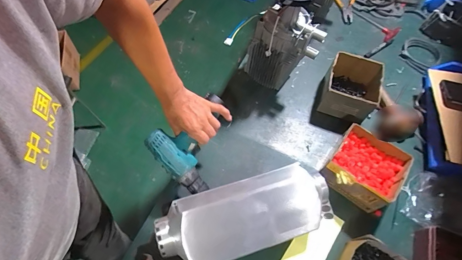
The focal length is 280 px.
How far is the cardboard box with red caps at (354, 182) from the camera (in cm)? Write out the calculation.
Endpoints: (333, 153), (399, 191)
Actual size ≈ 18.4 cm
Size in the image = √((399 - 333)² + (191 - 153)²) = 76 px
Depth = focal length × actual size / size in the image = 280 × 18.4 / 76 = 67.8 cm
